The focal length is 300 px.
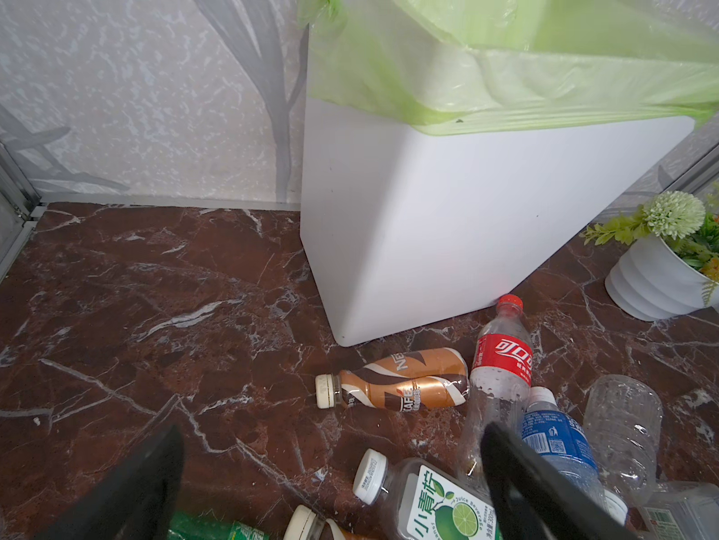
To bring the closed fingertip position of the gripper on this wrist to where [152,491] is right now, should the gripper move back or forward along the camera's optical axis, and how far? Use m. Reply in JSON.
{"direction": "back", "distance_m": 0.019}

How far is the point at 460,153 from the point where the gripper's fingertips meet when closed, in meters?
0.16

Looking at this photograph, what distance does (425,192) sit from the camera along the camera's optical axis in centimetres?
19.8

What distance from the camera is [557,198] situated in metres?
0.27

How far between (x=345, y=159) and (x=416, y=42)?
4.34 inches

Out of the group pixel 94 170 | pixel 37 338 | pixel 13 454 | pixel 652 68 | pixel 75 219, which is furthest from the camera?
pixel 94 170

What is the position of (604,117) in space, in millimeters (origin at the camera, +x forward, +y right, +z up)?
(204, 152, 90)

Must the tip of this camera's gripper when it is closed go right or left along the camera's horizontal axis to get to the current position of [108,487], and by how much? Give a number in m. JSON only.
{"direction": "left", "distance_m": 0.048}

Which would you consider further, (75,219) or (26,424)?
(75,219)

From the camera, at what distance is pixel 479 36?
333 mm

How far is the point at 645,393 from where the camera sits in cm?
38.7

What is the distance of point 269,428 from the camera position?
0.32m

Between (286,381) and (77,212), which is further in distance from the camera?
(77,212)

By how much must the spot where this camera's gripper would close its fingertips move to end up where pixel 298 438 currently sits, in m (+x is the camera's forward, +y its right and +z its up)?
(0.222, -0.056, -0.116)

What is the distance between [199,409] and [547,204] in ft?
1.25

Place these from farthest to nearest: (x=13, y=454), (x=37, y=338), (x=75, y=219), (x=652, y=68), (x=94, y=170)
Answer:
(x=94, y=170)
(x=75, y=219)
(x=37, y=338)
(x=13, y=454)
(x=652, y=68)

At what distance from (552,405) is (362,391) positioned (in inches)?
8.84

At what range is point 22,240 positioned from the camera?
14.45 inches

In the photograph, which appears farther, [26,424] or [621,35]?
[621,35]

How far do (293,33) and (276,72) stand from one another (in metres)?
0.05

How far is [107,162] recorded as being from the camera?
1.385 feet

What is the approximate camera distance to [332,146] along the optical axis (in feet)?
0.89

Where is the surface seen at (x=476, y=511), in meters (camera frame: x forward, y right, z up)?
(0.283, 0.104, -0.203)

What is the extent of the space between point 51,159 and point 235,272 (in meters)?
0.31

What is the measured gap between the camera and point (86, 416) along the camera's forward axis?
0.914 ft

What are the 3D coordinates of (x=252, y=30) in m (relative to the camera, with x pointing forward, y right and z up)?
(0.348, -0.128, 0.265)

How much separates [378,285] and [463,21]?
0.27 meters
